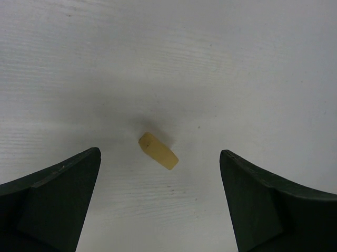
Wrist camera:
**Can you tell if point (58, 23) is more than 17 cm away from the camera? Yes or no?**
No

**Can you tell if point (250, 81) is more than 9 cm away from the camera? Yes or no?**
Yes

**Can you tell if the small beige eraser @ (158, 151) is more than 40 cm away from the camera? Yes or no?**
No

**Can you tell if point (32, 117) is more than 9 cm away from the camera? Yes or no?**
Yes

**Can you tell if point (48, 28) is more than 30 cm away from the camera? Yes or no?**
No

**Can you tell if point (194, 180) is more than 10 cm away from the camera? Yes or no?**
Yes

